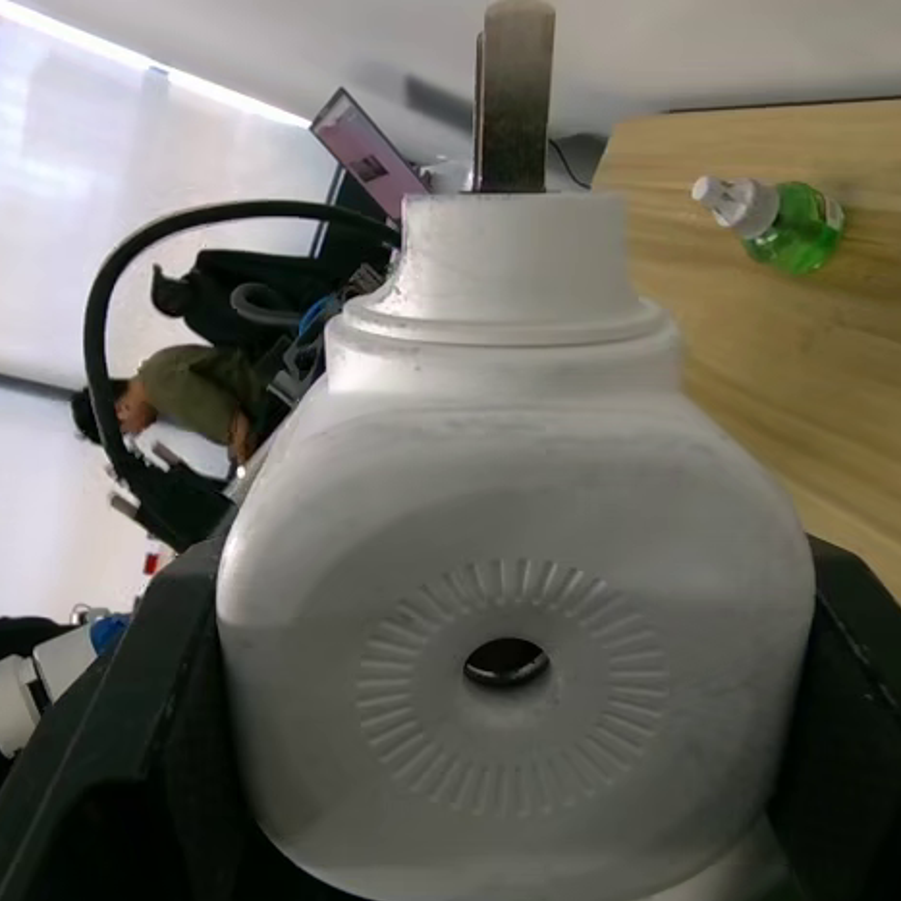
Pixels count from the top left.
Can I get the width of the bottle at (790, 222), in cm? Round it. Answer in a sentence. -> The real-world width of the bottle at (790, 222) is close to 4 cm.
